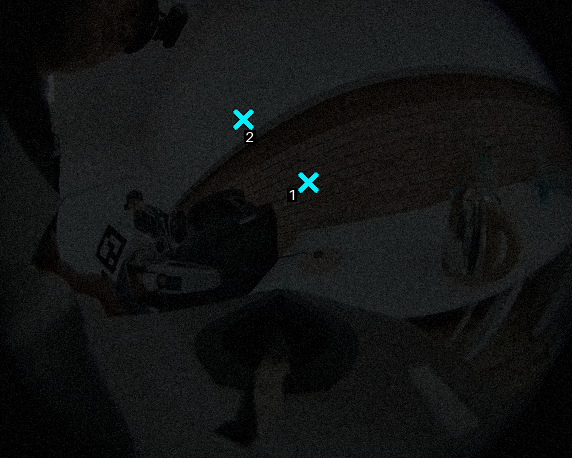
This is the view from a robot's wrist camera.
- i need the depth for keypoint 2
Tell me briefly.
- Roughly 711 millimetres from the viewpoint.
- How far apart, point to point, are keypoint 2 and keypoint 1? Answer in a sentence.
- The distance is about 576 millimetres.
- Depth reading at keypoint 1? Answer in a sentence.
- I'd estimate 806 millimetres.
